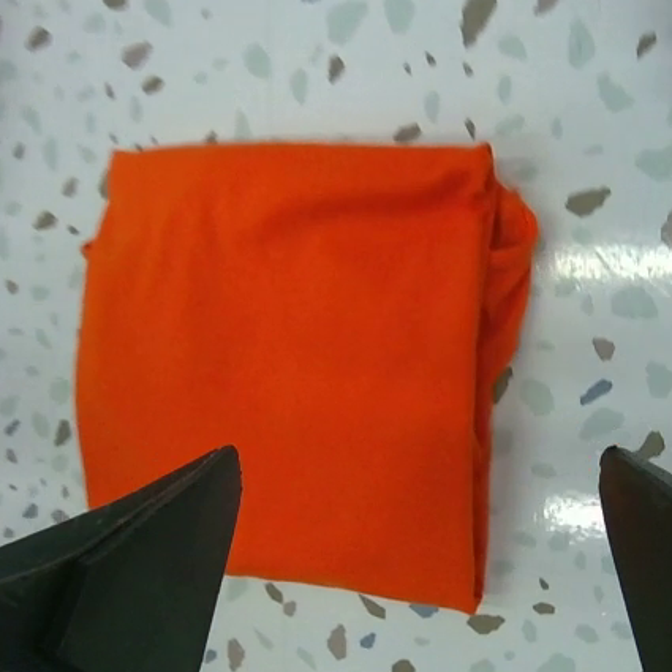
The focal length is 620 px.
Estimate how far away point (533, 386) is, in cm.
29.2
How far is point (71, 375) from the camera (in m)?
0.39
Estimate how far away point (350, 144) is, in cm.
28.7
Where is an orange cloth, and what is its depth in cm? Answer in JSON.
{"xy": [307, 307], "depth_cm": 30.3}
